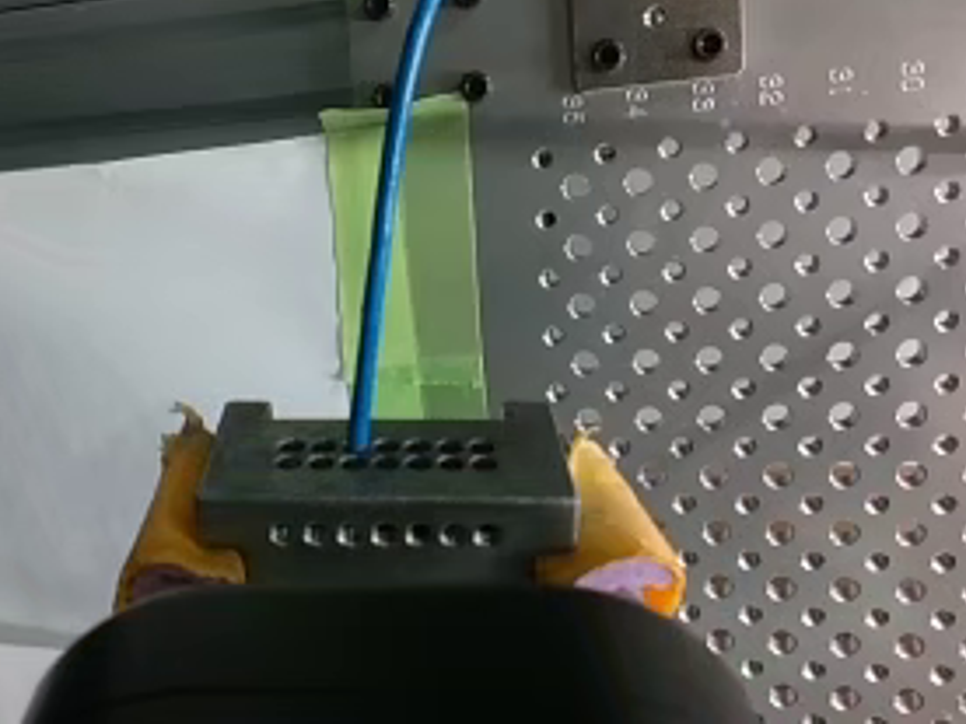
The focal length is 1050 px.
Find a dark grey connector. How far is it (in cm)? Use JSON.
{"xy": [386, 470], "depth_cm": 12.0}
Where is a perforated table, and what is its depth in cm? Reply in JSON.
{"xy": [883, 410], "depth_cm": 33.8}
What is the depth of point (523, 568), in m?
0.12
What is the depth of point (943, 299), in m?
0.33
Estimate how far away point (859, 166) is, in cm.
32.6
